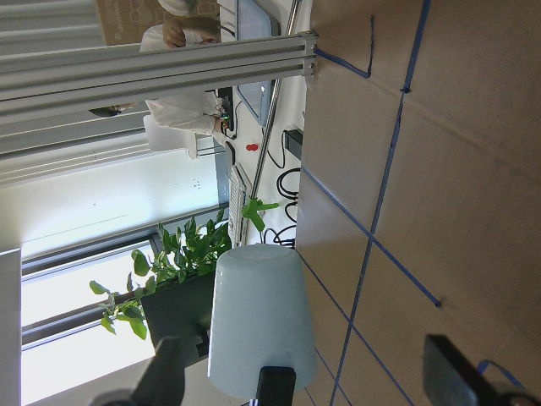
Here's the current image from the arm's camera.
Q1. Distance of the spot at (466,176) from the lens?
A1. About 45.1 cm.

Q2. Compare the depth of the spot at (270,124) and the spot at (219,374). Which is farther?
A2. The spot at (270,124).

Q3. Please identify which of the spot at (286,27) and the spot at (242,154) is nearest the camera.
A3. The spot at (286,27).

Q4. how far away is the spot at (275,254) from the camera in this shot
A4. About 26.5 cm.

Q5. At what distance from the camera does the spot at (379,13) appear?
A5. About 50.5 cm.

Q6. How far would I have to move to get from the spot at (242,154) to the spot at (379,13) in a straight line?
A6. About 89.2 cm.

